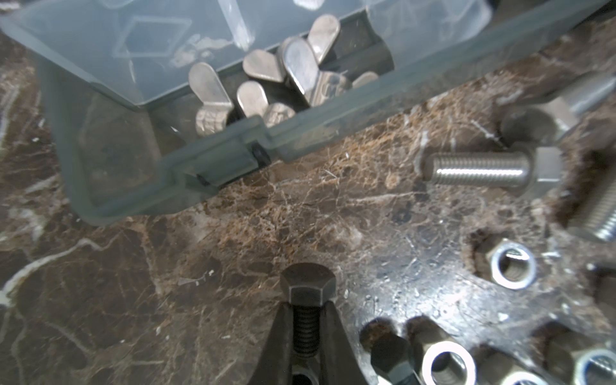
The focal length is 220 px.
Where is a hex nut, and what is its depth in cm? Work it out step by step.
Position in the image: (510, 269)
Opposite edges: (498, 284), (513, 241)
Size in the image = sqrt((513 - 498)**2 + (284 - 241)**2) = 46 px
Real size ~ 2.1 cm
Distance = focal length * real size / size in the image = 220 * 2.1 / 46 = 10.0 cm
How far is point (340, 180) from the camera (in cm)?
12.1
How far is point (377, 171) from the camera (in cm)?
12.0
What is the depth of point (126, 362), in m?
0.12
